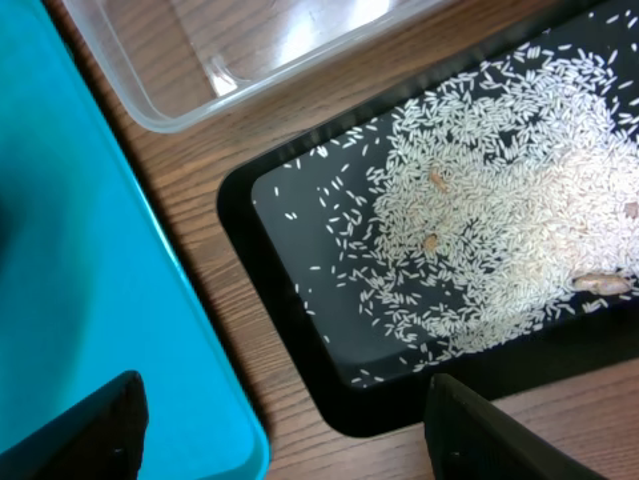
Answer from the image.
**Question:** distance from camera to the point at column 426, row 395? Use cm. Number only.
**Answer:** 29.3

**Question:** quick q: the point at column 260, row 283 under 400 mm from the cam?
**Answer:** yes

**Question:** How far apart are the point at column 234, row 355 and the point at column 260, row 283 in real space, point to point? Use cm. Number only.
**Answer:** 6.4

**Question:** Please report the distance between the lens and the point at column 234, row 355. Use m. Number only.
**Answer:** 0.317

